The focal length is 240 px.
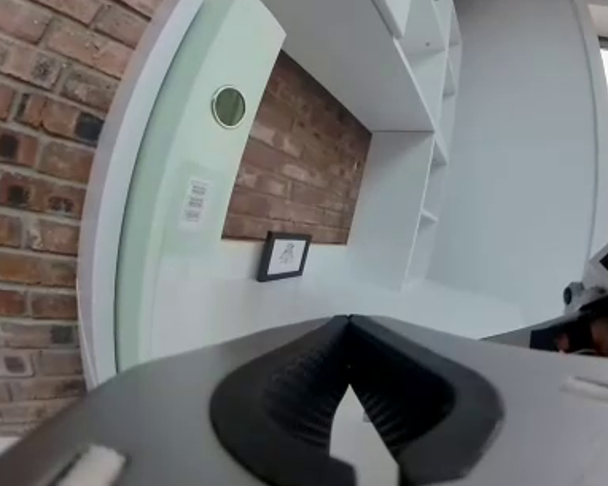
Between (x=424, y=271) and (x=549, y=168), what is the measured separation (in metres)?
0.856

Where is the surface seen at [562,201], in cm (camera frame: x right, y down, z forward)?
(121.7, -14.7, 73.2)

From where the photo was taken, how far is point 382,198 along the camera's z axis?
29.07 inches

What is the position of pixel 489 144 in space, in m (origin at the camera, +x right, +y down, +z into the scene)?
(0.957, -0.495, 0.942)

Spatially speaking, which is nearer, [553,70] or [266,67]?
[266,67]

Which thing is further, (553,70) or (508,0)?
(508,0)

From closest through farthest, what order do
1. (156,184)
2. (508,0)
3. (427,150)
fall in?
(156,184) < (427,150) < (508,0)

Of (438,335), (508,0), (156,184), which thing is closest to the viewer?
(438,335)

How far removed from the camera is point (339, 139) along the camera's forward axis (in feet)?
2.521

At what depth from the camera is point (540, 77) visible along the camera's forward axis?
0.715 m

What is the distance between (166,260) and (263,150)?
47.5cm

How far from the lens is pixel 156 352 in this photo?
0.530 ft

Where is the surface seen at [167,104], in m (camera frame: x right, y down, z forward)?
(-0.090, -0.083, 0.131)

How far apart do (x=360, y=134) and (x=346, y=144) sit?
10.7cm

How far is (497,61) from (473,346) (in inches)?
66.45

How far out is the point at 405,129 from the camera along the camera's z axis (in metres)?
0.679

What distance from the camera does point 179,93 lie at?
0.419 ft

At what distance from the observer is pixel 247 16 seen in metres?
0.125

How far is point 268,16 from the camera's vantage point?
13.7cm

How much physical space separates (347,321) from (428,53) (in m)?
0.946

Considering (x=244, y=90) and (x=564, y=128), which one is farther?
(x=564, y=128)

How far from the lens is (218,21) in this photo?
11.8 centimetres

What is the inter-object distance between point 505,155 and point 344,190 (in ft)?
2.933
